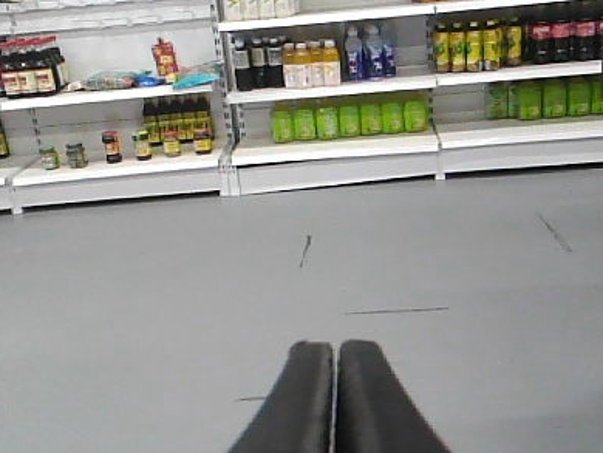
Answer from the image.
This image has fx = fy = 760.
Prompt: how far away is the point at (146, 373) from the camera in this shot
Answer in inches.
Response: 77.8

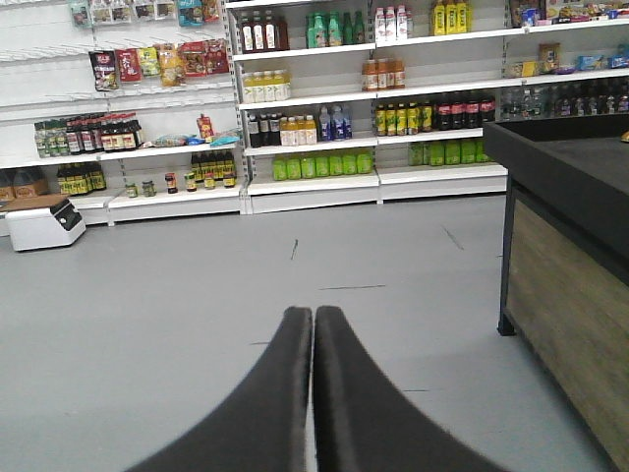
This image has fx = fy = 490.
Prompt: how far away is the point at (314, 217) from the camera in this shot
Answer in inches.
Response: 120.9

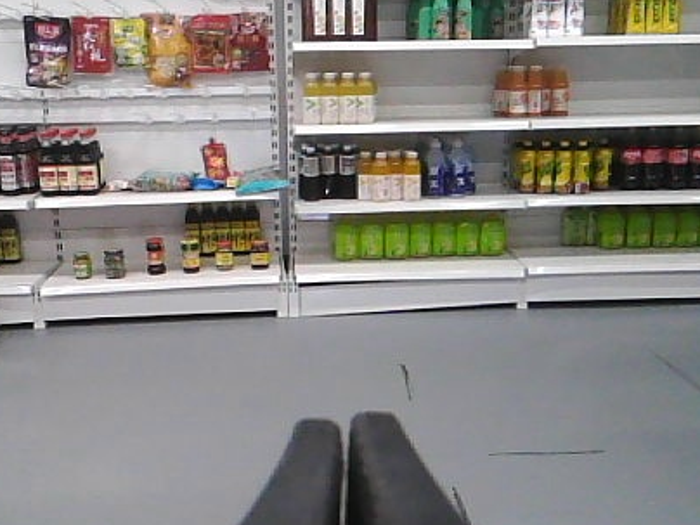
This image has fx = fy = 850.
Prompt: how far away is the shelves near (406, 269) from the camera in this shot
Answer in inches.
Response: 131.0

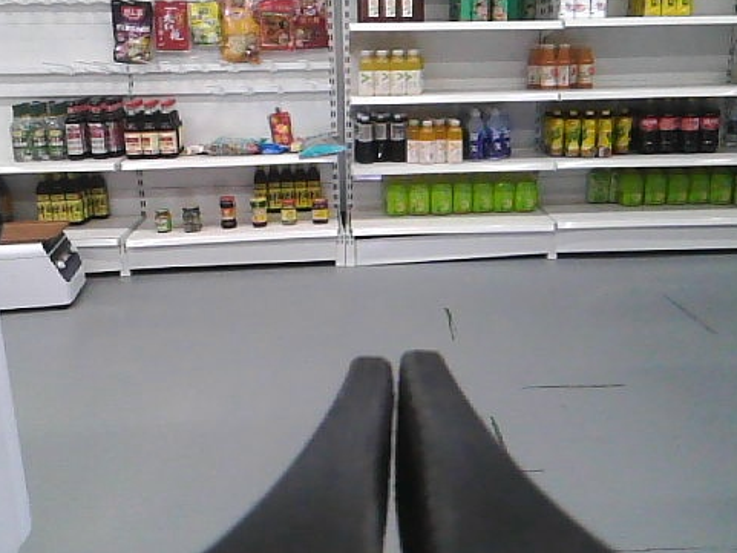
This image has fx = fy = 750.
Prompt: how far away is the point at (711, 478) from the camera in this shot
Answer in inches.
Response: 68.6

